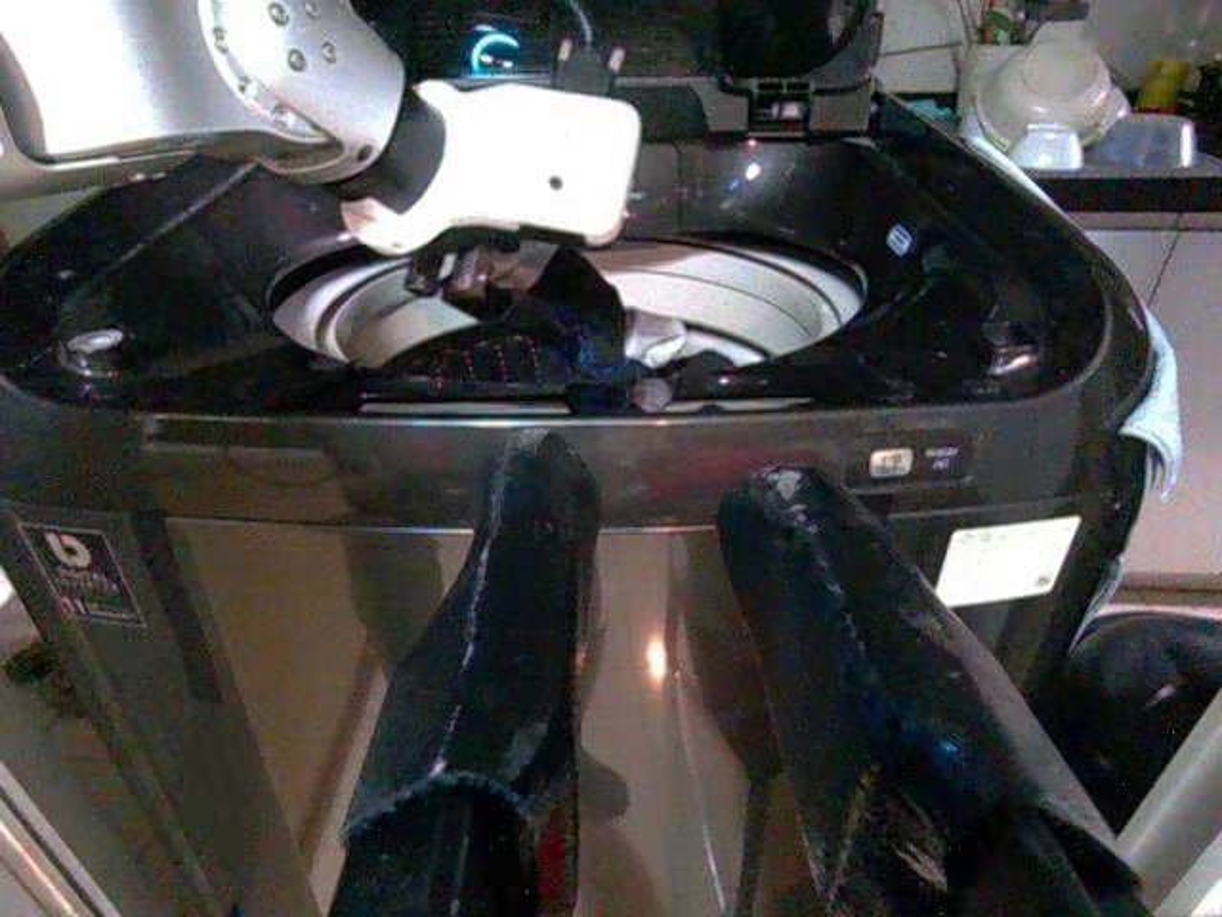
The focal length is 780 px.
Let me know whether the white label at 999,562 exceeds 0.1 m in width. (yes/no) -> no
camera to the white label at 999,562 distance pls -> about 348 mm
